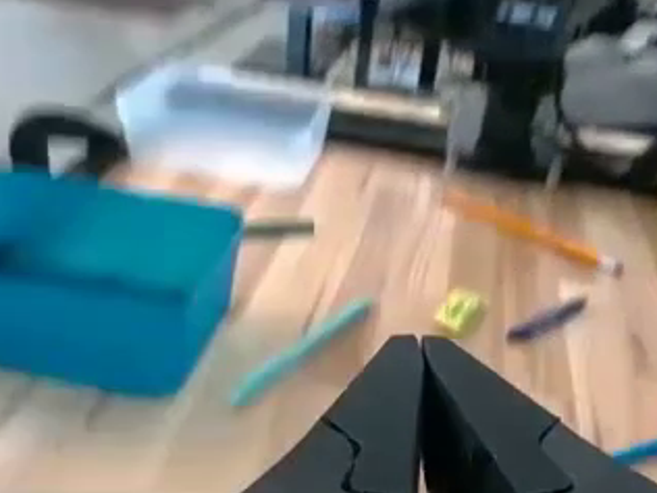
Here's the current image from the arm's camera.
how far is pixel (437, 157) from pixel (215, 431) in real life
Answer:
0.446 m
camera to pixel (412, 487) distance pls
Answer:
0.060 m
What is the direct line distance between pixel (34, 5) and pixel (429, 460)?
Answer:
4.989 m
Of pixel (215, 431) and pixel (512, 82), which is a longer way from the camera?
Answer:
pixel (512, 82)
Tell me the distance from the camera to pixel (34, 5).
Answer:
4.427 m
For pixel (429, 460) and pixel (437, 157), whose distance to the camera is larger?
Answer:
pixel (437, 157)
